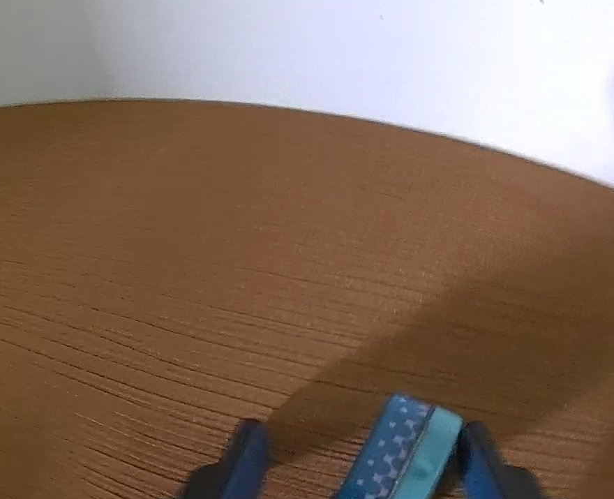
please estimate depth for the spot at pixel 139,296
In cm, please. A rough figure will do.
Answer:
17 centimetres
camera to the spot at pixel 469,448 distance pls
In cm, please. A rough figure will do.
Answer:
10 centimetres
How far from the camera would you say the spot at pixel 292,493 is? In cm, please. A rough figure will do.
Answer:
12 centimetres
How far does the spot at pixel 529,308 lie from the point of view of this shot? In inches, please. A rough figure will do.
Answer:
6 inches
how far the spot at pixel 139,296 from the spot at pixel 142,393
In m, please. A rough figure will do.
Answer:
0.04 metres
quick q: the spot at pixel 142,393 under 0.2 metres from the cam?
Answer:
yes
